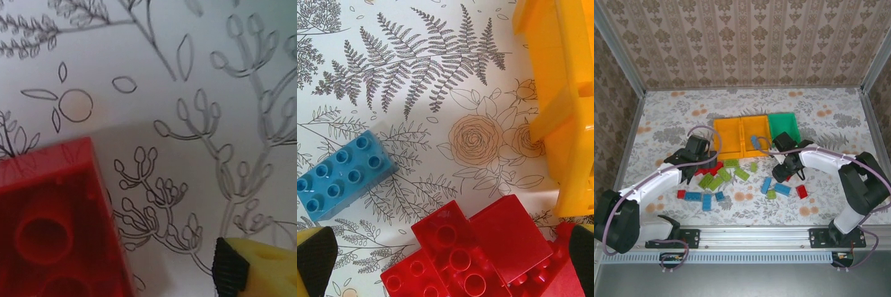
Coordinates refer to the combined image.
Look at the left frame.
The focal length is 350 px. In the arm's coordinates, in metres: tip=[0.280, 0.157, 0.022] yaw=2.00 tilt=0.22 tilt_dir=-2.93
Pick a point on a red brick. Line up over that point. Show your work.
Red brick: at (43, 244)
Where the gripper would land: (103, 256)
Error right in the image: about -0.015 m
Error up in the image: about 0.010 m
Image right, in the arm's axes = (cos(yaw), sin(yaw)) = (cos(2.00), sin(2.00)) = (-0.416, 0.909)
Image up, in the arm's axes = (-sin(yaw), cos(yaw)) = (-0.909, -0.416)
Move = error right * image right + error up * image up = -0.015 * (-0.416, 0.909) + 0.010 * (-0.909, -0.416) = (-0.003, -0.018) m
Goal = tip + move = (0.280, 0.157) + (-0.003, -0.018) = (0.277, 0.139) m
Distance to move = sqrt((-0.003)^2 + (-0.018)^2) = 0.018 m
Already lined up (within 0.02 m)? 0.018 < 0.02, so yes
